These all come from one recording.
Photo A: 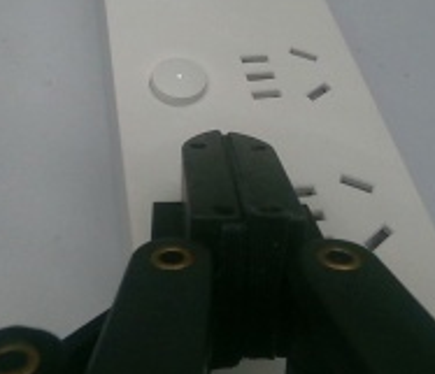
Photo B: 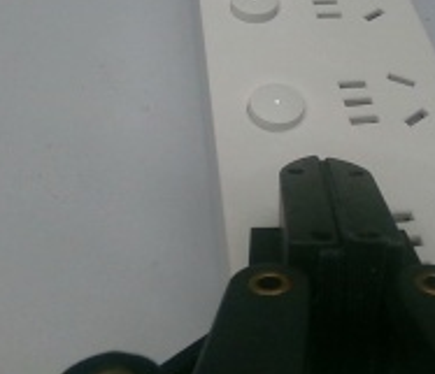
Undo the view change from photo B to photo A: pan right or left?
Left
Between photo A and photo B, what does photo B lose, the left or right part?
Right
